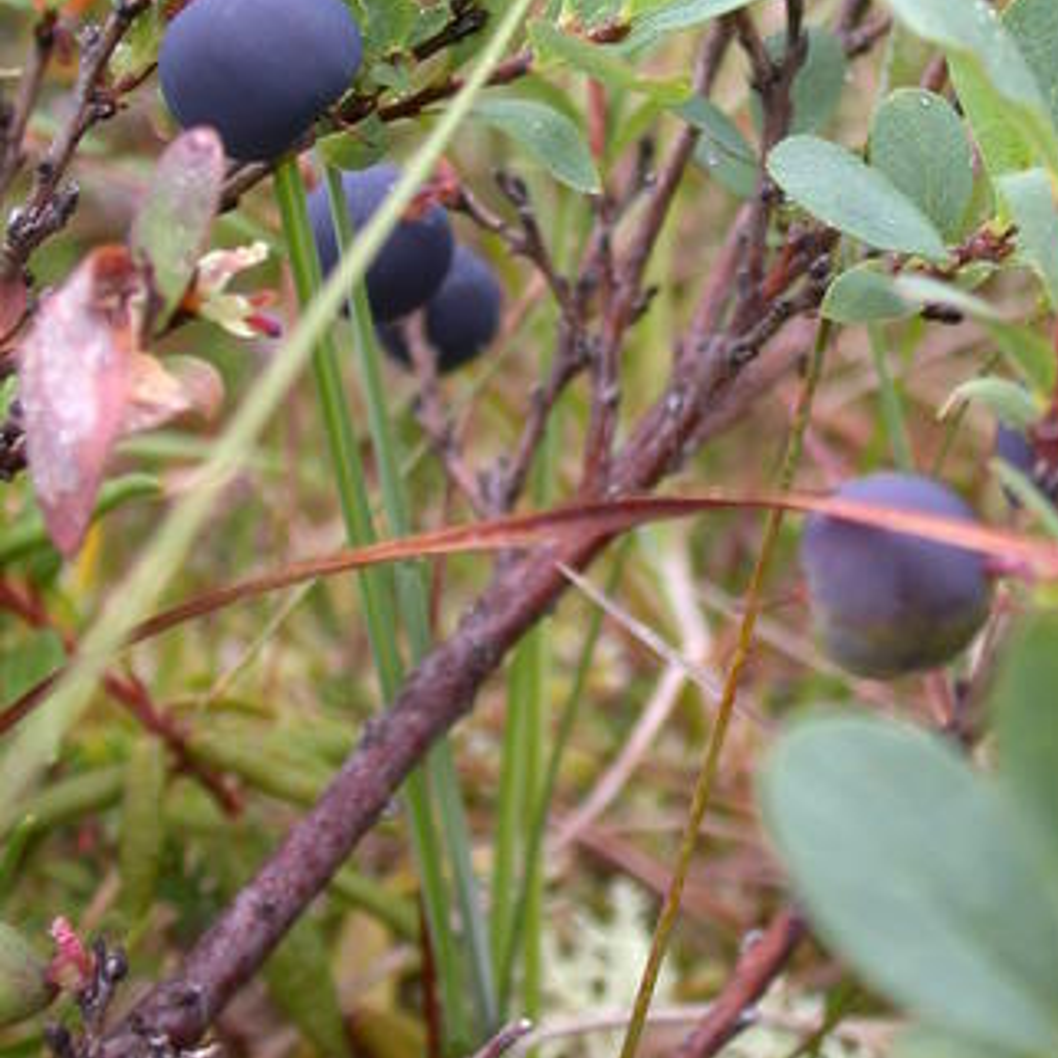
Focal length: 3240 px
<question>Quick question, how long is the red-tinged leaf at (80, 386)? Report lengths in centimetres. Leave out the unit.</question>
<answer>1.3</answer>
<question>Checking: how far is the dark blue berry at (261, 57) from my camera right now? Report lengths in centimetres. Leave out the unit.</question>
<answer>14.7</answer>
